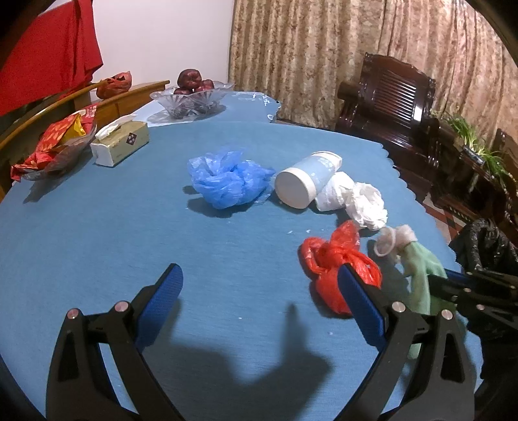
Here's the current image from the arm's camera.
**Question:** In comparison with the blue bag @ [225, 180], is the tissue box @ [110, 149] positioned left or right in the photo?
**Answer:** Left.

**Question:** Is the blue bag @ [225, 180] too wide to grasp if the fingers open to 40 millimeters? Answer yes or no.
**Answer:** Yes.

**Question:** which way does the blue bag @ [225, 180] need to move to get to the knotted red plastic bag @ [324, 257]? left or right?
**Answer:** Right.

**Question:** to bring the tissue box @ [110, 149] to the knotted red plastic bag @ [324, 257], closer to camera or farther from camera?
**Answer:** Closer.

